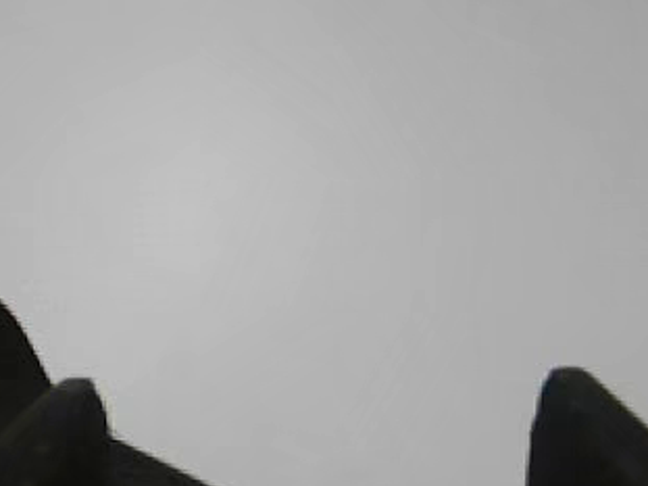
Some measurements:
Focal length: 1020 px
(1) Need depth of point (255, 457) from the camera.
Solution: 31.4 cm
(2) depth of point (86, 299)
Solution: 33.0 cm
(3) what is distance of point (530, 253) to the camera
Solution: 34.2 cm
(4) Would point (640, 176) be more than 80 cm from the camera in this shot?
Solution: No
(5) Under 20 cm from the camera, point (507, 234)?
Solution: No
